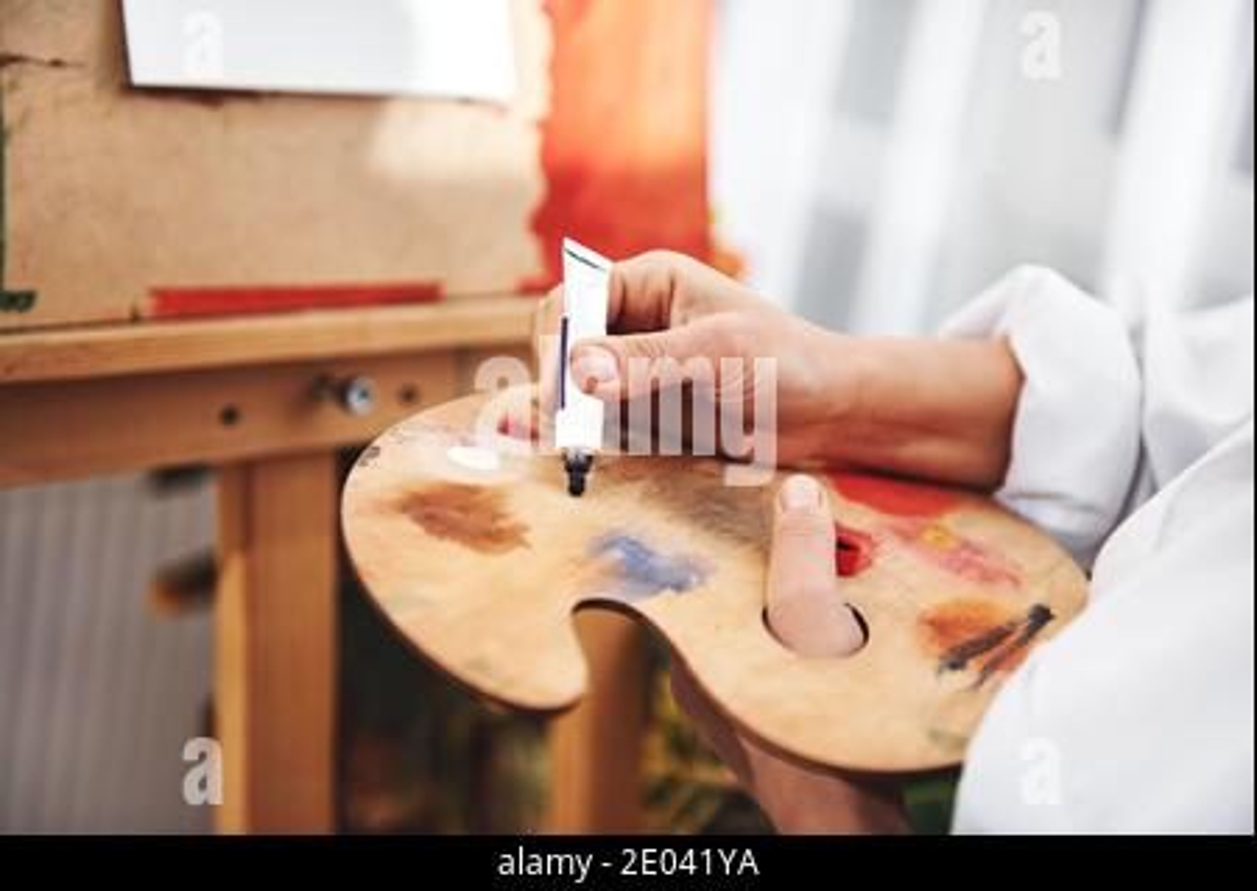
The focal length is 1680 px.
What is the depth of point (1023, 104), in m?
1.138
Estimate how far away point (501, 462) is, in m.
0.756
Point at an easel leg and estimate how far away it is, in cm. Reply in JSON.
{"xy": [277, 643], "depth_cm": 109.6}
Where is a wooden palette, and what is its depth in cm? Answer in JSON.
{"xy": [699, 587], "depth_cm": 72.4}
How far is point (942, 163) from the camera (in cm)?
120.8
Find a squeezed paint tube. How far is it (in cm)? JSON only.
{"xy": [571, 330], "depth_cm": 68.6}
